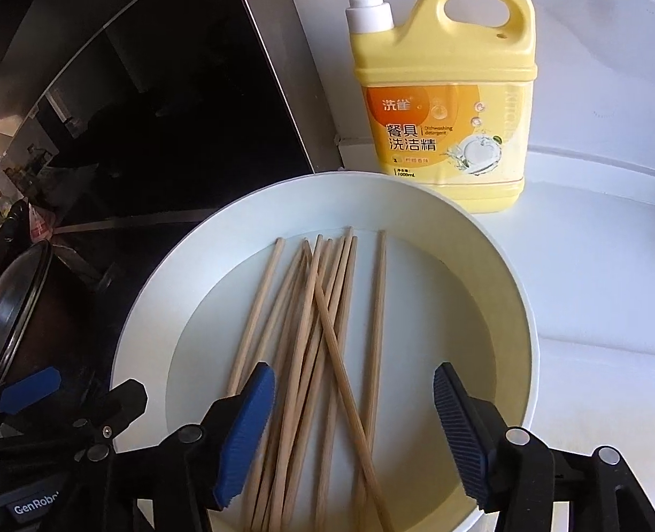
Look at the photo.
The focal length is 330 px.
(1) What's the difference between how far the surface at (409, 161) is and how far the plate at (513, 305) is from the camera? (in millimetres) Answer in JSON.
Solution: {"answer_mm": 101}
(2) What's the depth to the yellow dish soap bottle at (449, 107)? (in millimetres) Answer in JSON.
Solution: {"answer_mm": 210}
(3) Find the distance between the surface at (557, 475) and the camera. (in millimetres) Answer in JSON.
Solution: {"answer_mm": 54}
